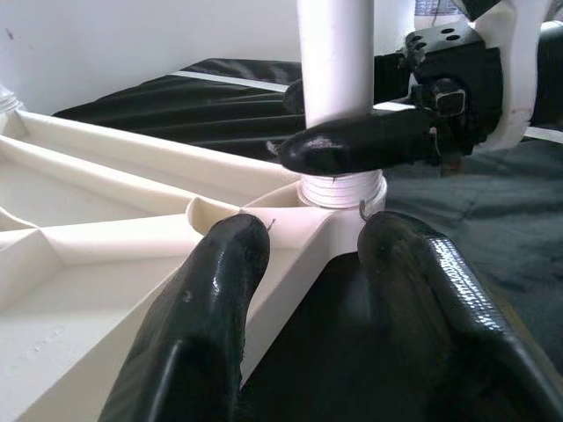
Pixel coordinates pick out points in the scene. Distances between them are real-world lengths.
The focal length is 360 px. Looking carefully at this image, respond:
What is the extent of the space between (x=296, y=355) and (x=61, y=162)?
276 mm

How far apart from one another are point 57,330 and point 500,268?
0.864ft

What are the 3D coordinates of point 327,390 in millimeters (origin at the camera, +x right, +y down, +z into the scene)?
(20, 85, 167)

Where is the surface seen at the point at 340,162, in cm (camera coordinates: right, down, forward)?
(2.4, -2.1, 15.7)

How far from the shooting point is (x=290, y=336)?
0.190 metres

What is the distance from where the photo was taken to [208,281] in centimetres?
6.5

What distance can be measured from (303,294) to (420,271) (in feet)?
0.459

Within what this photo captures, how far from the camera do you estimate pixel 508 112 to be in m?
0.148

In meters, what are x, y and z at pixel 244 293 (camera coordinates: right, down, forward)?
(-0.008, 0.017, 0.072)

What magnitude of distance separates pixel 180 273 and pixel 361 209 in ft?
0.468

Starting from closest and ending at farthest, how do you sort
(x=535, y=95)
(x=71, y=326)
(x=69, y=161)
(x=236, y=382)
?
(x=236, y=382) → (x=535, y=95) → (x=71, y=326) → (x=69, y=161)

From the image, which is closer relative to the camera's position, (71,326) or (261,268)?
(261,268)

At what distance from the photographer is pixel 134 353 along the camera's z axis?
0.202ft

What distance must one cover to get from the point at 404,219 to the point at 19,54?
563 mm

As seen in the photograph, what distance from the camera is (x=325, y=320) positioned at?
0.641ft

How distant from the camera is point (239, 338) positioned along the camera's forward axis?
6.7cm

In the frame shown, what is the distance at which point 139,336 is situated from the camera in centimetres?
6.3

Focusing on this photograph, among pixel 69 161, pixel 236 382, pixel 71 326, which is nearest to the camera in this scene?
pixel 236 382

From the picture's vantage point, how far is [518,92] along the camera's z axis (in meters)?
0.143

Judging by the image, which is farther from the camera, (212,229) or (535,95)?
(535,95)

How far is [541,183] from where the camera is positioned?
276 mm
